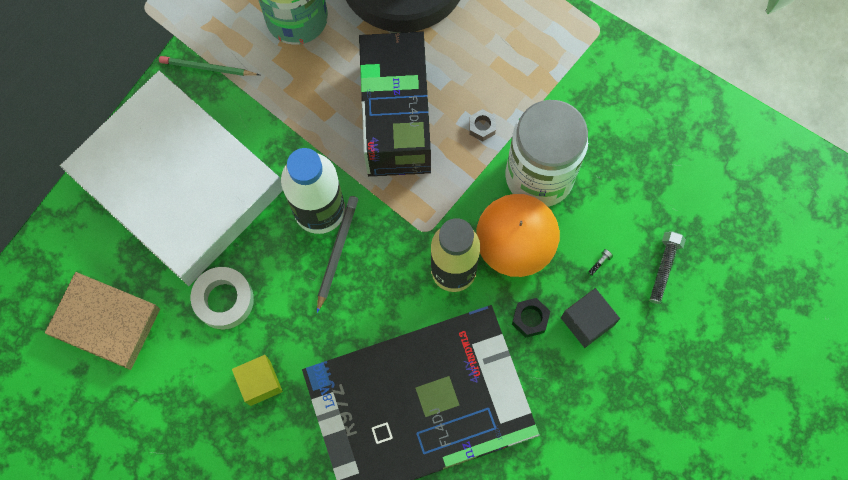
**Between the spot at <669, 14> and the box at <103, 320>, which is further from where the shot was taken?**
The spot at <669, 14>.

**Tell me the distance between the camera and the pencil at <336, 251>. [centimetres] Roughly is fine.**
107 cm.

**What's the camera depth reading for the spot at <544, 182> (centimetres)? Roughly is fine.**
101 cm.

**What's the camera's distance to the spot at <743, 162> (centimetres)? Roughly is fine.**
110 cm.

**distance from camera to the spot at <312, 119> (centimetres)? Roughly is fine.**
112 cm.

